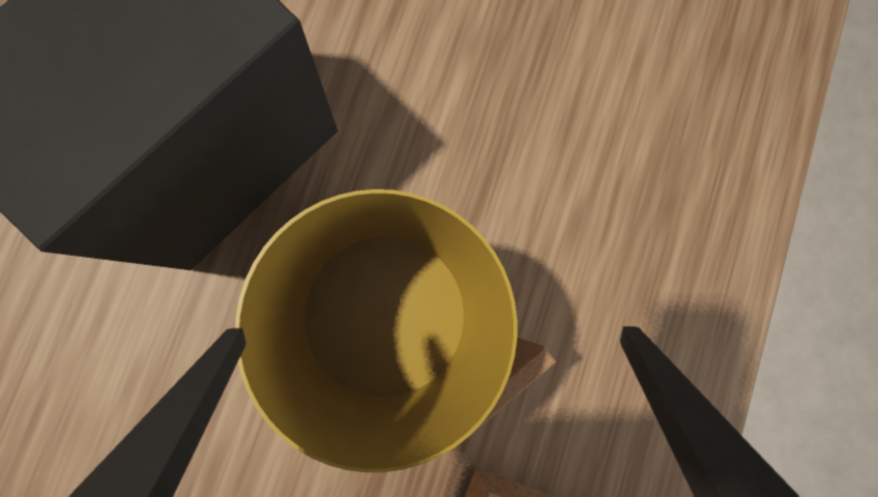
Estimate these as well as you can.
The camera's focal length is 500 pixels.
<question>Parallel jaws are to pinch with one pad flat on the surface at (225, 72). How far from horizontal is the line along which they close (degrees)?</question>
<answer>88°</answer>
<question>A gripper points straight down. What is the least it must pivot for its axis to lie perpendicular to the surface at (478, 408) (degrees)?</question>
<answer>90°</answer>
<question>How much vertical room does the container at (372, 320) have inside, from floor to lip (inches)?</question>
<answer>3.2 inches</answer>
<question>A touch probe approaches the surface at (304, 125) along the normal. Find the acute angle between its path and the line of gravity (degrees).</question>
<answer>90°</answer>
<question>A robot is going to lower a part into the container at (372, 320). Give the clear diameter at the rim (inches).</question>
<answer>3.0 inches</answer>
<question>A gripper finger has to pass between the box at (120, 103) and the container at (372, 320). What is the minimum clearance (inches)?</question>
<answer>1.4 inches</answer>
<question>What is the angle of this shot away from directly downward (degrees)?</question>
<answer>7°</answer>
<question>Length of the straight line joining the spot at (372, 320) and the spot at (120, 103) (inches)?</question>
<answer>4.9 inches</answer>
